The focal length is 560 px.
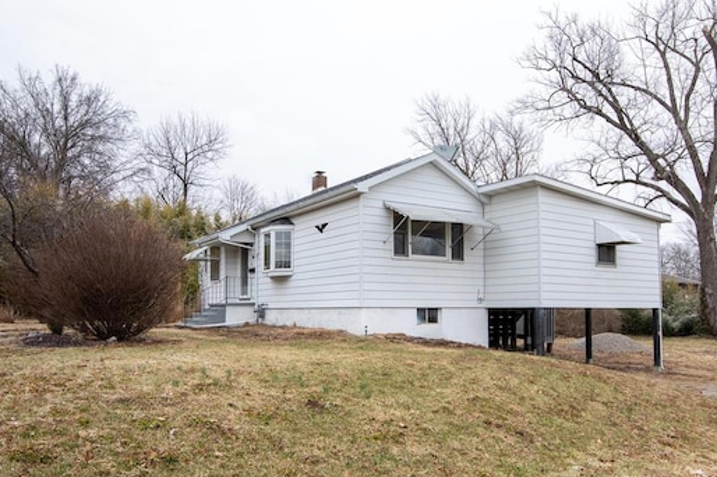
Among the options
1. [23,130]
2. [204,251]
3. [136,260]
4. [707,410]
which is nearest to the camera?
[707,410]

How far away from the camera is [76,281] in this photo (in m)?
9.44

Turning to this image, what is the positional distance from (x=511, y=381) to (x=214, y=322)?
436 inches

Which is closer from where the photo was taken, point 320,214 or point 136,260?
point 136,260

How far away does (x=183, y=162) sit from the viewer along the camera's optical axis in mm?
36913

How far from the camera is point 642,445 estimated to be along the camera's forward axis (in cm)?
619

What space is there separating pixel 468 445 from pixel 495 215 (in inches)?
351

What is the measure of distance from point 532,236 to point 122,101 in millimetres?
27934

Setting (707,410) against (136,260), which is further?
(136,260)

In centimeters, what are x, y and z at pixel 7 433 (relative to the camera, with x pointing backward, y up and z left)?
(-435, -156, 280)

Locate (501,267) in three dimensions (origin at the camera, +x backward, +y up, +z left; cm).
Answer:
(-1342, -69, -340)

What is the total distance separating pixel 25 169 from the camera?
29.4 metres

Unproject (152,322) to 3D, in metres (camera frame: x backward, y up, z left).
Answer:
(-10.33, -1.58, 3.85)

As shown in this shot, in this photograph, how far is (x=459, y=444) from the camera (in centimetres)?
535

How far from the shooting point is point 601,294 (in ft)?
44.7

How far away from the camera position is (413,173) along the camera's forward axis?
13.0m

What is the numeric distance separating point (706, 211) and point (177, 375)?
81.3 ft

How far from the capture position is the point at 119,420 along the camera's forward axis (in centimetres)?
481

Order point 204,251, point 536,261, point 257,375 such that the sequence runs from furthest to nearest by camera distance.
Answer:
point 204,251
point 536,261
point 257,375

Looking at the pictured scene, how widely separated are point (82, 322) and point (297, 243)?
585cm

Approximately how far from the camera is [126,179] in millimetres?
32090

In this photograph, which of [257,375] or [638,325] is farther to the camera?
[638,325]

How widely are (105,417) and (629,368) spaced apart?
12.5 metres
